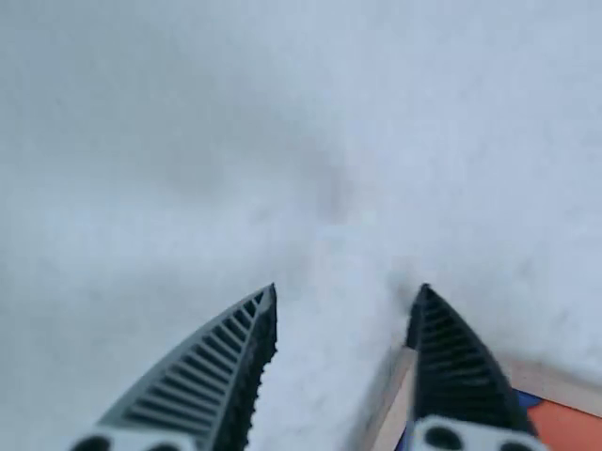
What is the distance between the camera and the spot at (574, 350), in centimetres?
17.4 centimetres
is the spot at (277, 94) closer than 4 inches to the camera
No
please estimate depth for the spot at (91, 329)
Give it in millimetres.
158 millimetres
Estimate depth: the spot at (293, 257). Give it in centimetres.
15.8 centimetres
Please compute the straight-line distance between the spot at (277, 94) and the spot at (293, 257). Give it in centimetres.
5.8 centimetres
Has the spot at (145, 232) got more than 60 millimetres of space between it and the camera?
Yes
